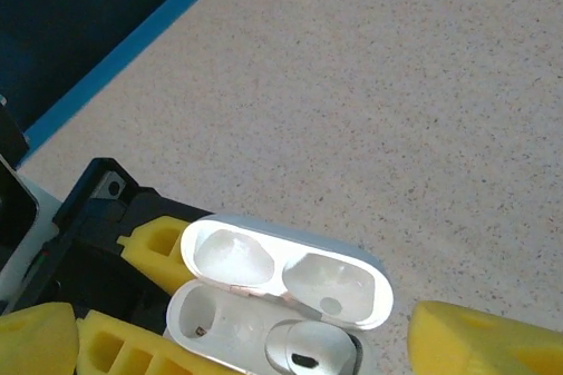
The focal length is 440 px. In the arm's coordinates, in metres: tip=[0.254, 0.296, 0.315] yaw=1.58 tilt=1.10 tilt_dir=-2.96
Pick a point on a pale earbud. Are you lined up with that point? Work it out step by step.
Pale earbud: pixel (314, 349)
Spot straight below the gripper: (275, 350)
Offset right in the image ≈ 0.010 m
Offset up in the image ≈ -0.001 m
Image right, in the arm's axes = (cos(yaw), sin(yaw)) = (cos(1.58), sin(1.58)) = (-0.009, 1.000)
Image up, in the arm's axes = (-sin(yaw), cos(yaw)) = (-1.000, -0.009)
Move = offset right × image right + offset up × image up = 0.010 × (-0.009, 1.000) + (-0.001) × (-1.000, -0.009) = (0.001, 0.010) m
Goal = tip + move = (0.254, 0.296) + (0.001, 0.010) = (0.255, 0.306) m
Length of the move = √(0.001² + 0.010²) = 0.010 m
Lined up (within 0.02 m)? 0.010 < 0.02, so yes
